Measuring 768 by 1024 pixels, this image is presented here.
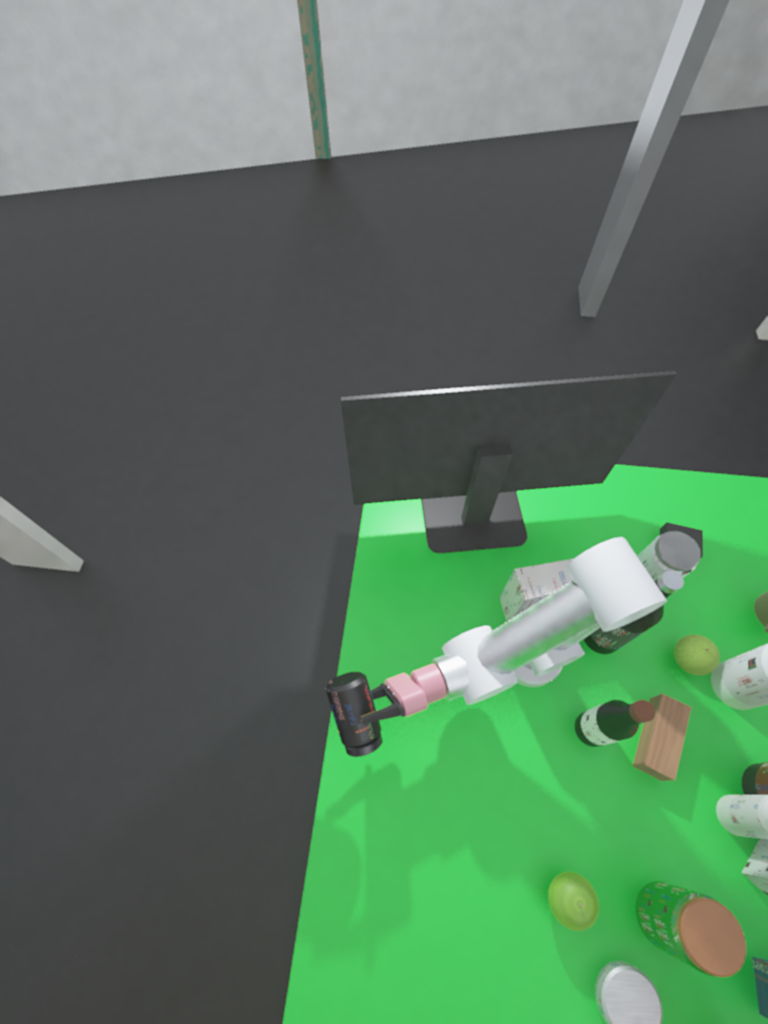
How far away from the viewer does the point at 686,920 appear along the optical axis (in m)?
0.704

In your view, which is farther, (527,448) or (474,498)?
(474,498)

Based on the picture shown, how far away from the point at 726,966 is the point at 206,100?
11.785 ft

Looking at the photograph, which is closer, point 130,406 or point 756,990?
point 756,990

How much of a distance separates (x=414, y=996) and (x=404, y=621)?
0.574 m

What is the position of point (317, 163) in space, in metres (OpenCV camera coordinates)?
(-0.377, -1.974, 2.965)

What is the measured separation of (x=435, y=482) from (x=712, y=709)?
2.179 ft

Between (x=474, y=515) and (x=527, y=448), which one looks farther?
(x=474, y=515)

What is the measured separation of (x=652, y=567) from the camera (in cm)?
101.0

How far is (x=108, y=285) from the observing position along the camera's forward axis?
97.94 inches

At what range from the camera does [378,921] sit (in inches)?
32.54

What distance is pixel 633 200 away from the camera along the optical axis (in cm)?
188.9

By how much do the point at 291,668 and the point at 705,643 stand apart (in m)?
1.123

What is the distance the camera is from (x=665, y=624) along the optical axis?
1.049 m

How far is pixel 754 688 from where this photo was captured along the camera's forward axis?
88.7cm

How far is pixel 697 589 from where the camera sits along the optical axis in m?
1.083

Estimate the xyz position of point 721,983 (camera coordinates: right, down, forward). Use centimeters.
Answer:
(50.7, 70.8, 78.6)

